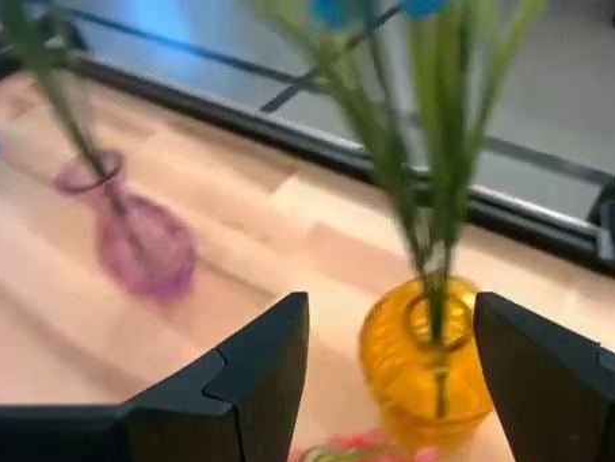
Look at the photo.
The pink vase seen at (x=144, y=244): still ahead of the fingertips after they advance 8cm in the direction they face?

Yes.

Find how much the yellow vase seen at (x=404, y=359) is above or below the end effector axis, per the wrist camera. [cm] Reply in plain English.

In the tool frame, the up-or-down offset from the tool line to the yellow vase seen at (x=404, y=359) is 5.8cm down.

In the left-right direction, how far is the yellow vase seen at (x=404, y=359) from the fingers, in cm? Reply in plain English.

In the left-right direction, the yellow vase seen at (x=404, y=359) is displaced from the claw by 0.8cm right.

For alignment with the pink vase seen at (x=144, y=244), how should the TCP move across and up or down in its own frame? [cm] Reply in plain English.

The sideways and vertical offset from the gripper's axis to the pink vase seen at (x=144, y=244) is 15.0cm left and 4.7cm down.

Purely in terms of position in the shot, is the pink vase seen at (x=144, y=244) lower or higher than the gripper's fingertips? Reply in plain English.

In the shot, the pink vase seen at (x=144, y=244) appears higher than the gripper's fingertips.

